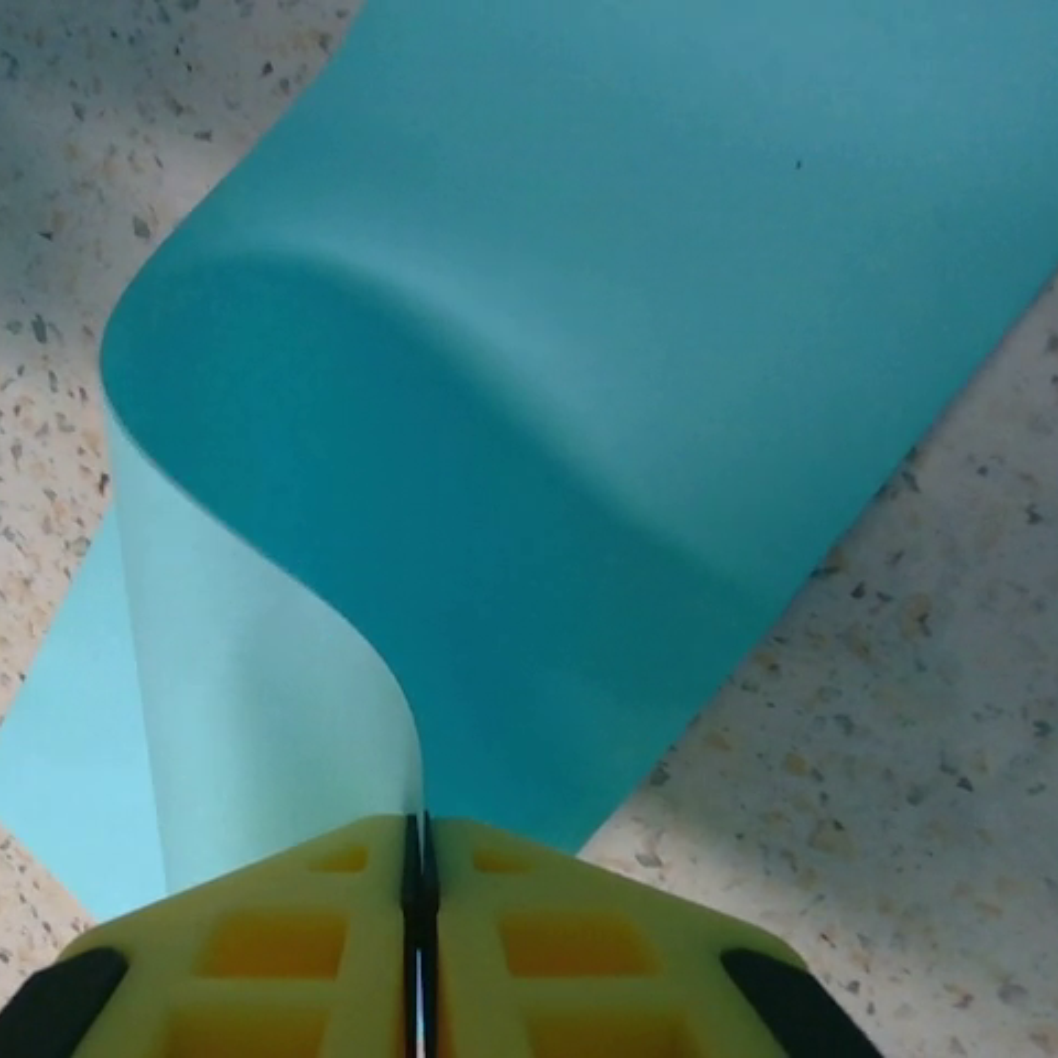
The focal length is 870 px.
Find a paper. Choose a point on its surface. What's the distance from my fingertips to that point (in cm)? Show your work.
Where the fingertips would meet: at (419, 858), depth ≈ 9.3 cm
Paper: at (508, 386), depth ≈ 11.8 cm
Ahead = object depth − fingertip depth = 11.8 − 9.3 = 2.5 cm
Right of the fingertips ≈ 1.2 cm
Down from the fingertips ≈ -5.5 cm
Total distance = √(ahead² + right² + down²) = √(2.5² + 1.2² + (-5.5)²) = 6.2 cm
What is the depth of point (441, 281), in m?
0.120
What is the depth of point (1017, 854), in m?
0.100
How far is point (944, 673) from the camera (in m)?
0.101
